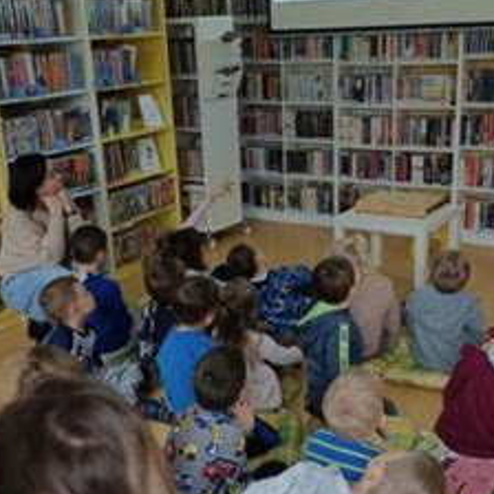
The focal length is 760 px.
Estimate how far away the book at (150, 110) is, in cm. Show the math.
Edges: (144, 93), (156, 128)
Physical span ≈ 23.2 cm
Span in pixels = √((156 − 144)² + (128 − 93)²) = 37 px
Distance = focal length × physical span ÷ span in pixels = 760 × 23.2 ÷ 37 = 476.5 cm
